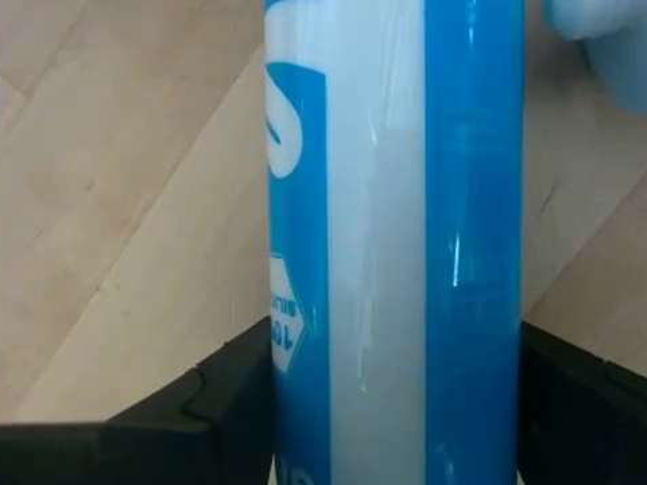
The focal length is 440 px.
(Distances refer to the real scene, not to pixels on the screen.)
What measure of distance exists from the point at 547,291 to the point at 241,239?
75 mm

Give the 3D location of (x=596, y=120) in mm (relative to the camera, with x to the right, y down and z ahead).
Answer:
(62, -28, 97)

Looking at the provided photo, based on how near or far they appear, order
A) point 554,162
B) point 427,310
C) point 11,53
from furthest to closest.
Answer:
point 11,53, point 554,162, point 427,310

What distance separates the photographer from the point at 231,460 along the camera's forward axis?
0.07 meters

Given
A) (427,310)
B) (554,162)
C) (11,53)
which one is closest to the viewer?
(427,310)

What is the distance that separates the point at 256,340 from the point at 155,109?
67 millimetres

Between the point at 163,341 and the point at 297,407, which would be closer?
the point at 297,407

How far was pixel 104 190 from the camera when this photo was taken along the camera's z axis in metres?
0.12

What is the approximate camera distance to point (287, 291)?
6.5 centimetres

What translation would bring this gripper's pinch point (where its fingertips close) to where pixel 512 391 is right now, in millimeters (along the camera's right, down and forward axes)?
(17, 4, -39)

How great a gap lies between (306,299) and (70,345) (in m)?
0.09

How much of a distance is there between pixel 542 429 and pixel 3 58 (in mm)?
155

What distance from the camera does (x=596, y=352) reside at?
99 mm

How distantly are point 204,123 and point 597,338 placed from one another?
0.357 ft

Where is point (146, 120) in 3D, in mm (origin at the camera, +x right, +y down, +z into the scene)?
(-46, -31, 114)

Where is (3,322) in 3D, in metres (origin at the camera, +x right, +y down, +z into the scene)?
(-0.089, 0.022, 0.124)

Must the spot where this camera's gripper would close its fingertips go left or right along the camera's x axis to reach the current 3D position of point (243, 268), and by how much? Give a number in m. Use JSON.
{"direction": "left", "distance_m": 0.034}

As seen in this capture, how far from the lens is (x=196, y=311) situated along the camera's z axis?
4.51 inches

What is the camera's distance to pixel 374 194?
5.9cm

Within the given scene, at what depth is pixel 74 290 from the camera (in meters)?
0.12

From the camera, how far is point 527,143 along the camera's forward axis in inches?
3.92

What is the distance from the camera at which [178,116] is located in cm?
11.3

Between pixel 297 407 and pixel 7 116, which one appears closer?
pixel 297 407

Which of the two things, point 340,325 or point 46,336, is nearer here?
point 340,325

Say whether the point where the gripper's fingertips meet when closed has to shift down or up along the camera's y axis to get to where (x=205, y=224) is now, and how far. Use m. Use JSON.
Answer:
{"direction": "up", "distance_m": 0.025}

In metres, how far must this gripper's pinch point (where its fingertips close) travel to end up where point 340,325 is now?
0.05

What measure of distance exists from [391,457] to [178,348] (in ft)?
0.24
